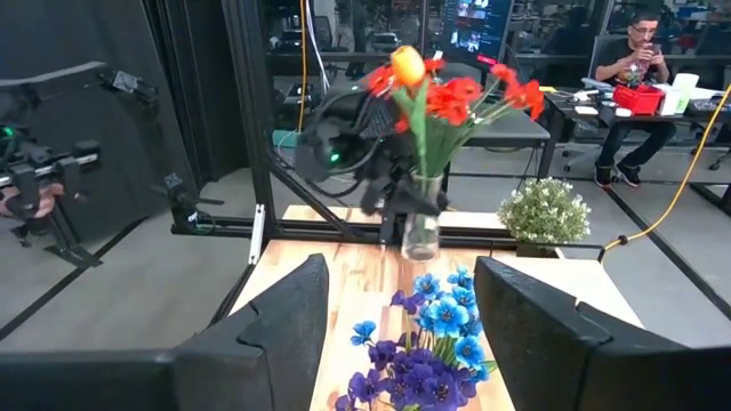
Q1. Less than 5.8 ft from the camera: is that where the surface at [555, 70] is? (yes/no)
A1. No

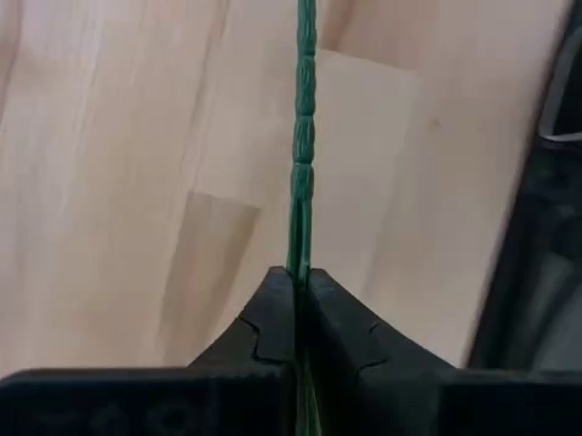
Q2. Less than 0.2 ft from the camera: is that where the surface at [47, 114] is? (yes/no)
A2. No

